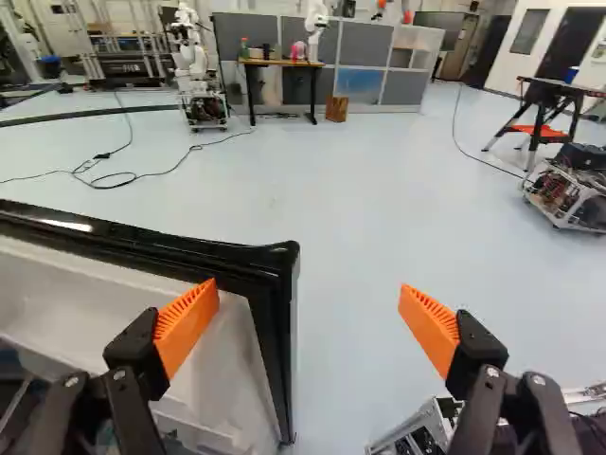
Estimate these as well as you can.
measured depth of the wheeled machine seen at <567, 193> = 1.54 m
the surface at <530, 23> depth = 5.68 m
viewer distance to the surface at <345, 311> = 1.02 m
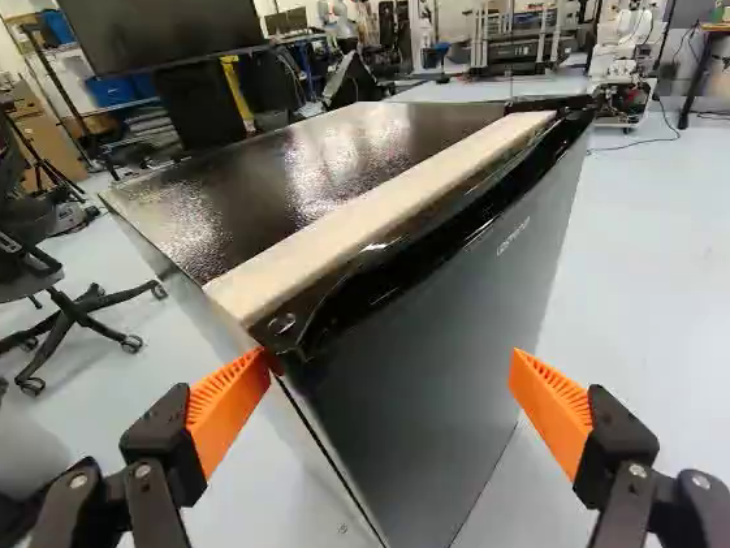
measured depth of the pale strip seen at <379, 215> = 0.22 m
the surface at <673, 310> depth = 1.02 m
viewer distance to the surface at <262, 376> = 0.18 m
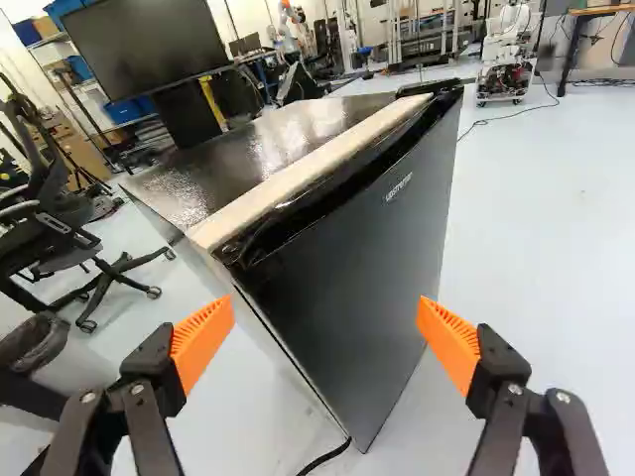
measured depth of the wheeled chair seen at <60, 249> = 0.99 m
the surface at <141, 386> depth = 0.10 m
viewer distance to the surface at <386, 267> = 0.36 m
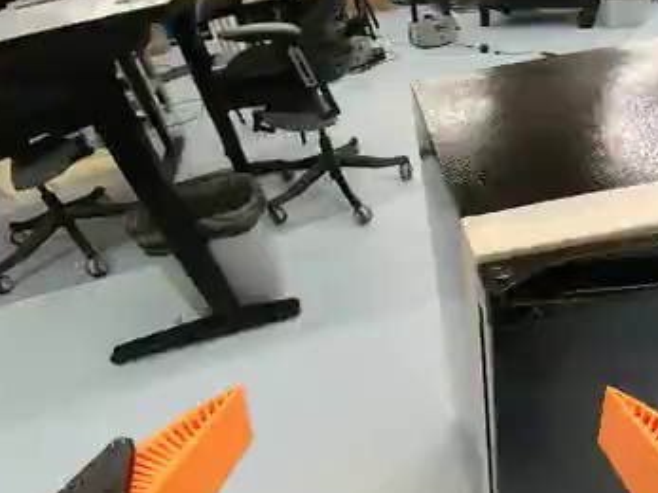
measured depth of the surface at <336, 404> = 1.09 m
the surface at <366, 93> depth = 2.94 m
viewer distance to the surface at <387, 135> = 2.35 m
